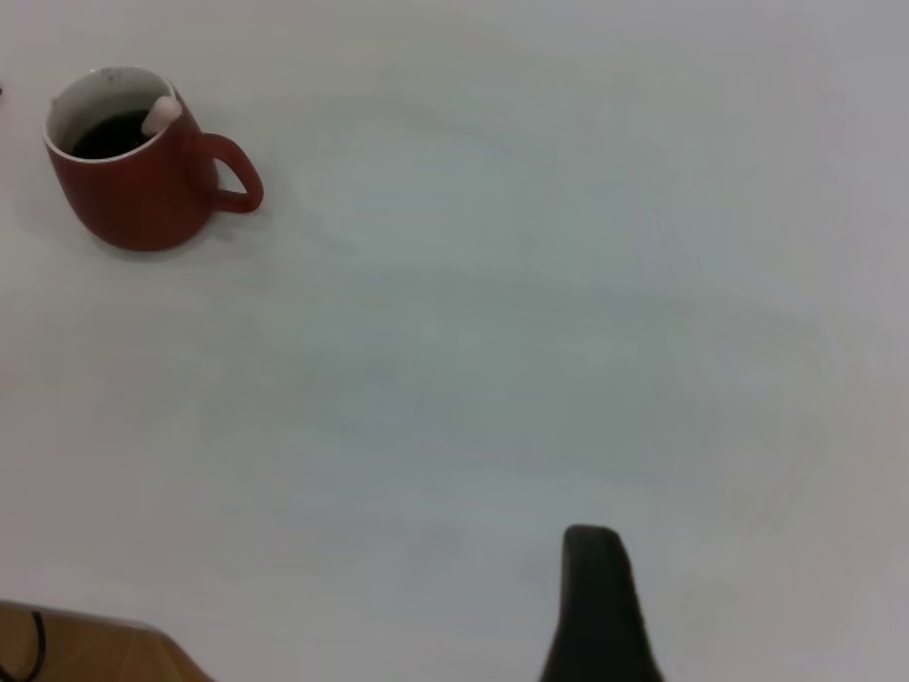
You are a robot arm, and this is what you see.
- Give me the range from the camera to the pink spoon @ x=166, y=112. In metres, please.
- 0.523 metres or so.
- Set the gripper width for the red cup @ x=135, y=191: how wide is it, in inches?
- 3.8 inches
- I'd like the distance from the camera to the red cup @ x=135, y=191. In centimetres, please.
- About 53.9 centimetres.
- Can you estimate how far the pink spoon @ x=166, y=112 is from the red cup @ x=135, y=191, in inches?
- 2.1 inches or so.
